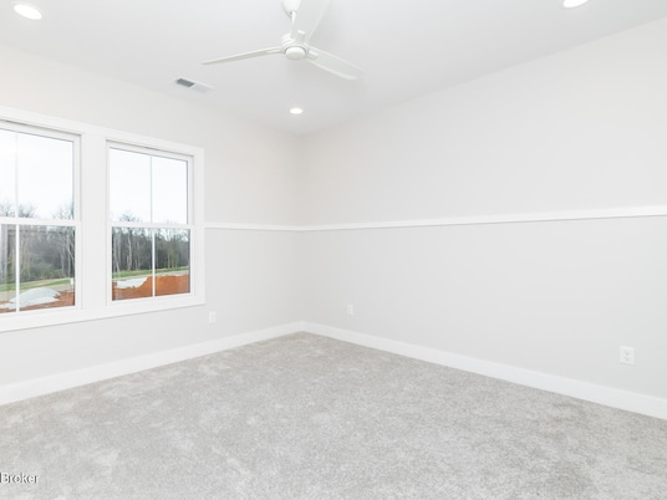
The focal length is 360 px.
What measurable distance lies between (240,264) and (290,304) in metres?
0.92

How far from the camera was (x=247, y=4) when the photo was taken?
2146 mm

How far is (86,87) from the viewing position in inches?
112

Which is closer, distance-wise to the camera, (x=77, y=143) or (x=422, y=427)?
(x=422, y=427)

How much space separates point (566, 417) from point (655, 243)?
4.26ft

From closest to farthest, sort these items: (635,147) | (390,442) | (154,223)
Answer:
(390,442)
(635,147)
(154,223)

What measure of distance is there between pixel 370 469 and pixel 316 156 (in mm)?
3640

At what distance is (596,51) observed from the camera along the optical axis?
2.71 metres

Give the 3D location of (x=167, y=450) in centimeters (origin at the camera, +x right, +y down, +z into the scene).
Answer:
(-93, 111, 192)

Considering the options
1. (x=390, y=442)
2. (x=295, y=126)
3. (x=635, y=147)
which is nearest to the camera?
(x=390, y=442)

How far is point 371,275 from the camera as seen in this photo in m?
4.04

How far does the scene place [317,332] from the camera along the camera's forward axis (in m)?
4.54

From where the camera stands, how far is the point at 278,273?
4444mm

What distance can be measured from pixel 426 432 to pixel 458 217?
1.93 meters

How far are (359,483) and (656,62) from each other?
3.19m

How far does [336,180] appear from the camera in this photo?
438 centimetres

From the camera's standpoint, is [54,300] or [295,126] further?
[295,126]

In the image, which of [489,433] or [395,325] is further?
[395,325]

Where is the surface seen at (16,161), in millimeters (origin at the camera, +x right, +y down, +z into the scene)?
(-2437, -683, 2576)

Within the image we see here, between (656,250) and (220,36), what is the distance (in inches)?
130

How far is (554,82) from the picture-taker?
288cm

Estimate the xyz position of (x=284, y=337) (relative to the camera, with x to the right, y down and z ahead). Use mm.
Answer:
(-615, 1071, 4334)

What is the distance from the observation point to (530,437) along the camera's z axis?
7.22 ft
